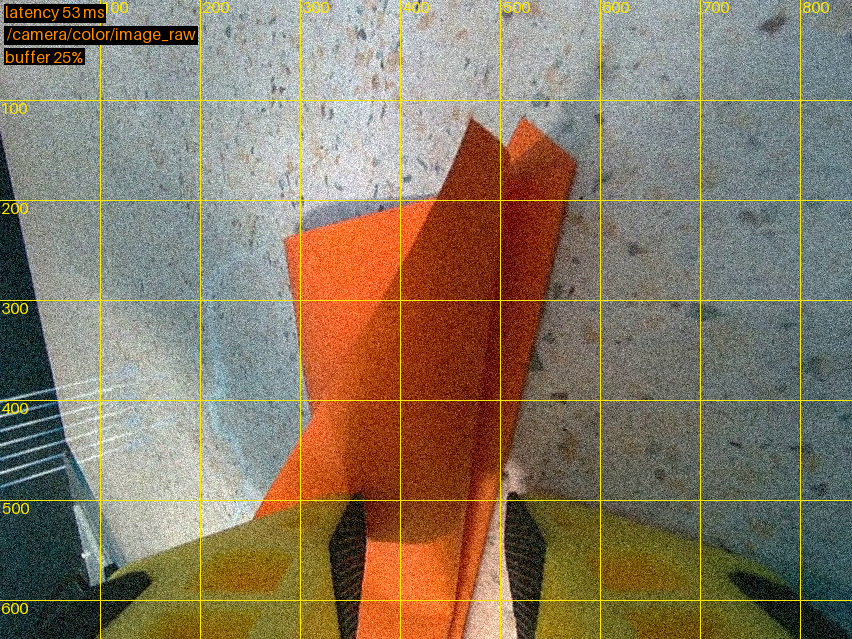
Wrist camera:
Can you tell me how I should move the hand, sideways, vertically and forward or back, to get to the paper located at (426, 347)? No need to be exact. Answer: 0 cm left, then 4 cm up, then 0 cm back
